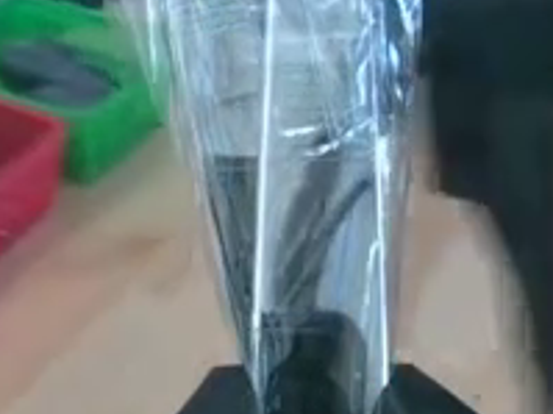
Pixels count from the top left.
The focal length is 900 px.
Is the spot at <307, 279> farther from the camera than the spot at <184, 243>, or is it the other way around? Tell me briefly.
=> The spot at <184, 243> is farther.
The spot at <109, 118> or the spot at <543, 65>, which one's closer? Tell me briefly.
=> The spot at <543, 65> is closest.
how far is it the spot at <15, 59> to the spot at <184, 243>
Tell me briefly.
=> Roughly 0.189 meters.
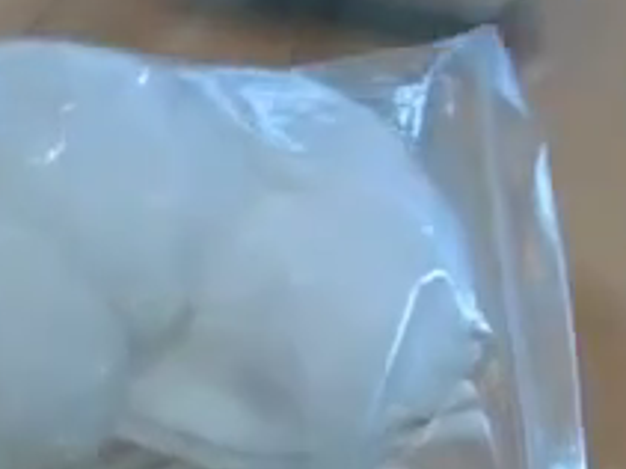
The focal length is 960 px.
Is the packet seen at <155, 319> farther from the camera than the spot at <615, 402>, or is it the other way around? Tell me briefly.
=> The spot at <615, 402> is farther.
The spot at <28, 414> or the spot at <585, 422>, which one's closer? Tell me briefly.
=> The spot at <28, 414> is closest.
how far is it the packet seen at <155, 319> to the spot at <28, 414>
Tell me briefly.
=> Roughly 0.022 meters.
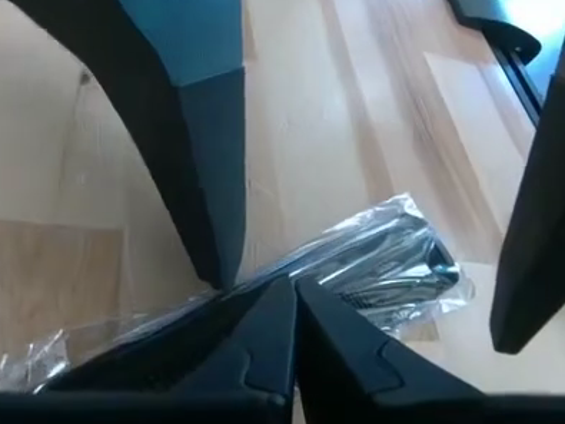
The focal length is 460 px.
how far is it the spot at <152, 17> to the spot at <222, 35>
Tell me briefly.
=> Roughly 0.013 meters.
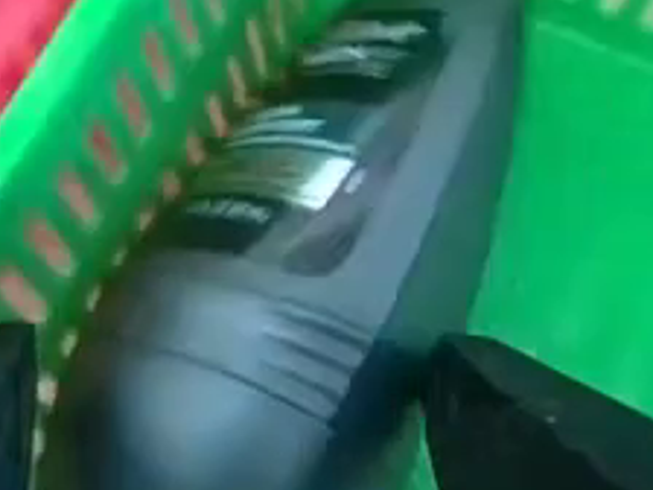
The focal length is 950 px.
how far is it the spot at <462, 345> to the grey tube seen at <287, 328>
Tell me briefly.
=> Roughly 0.018 meters.
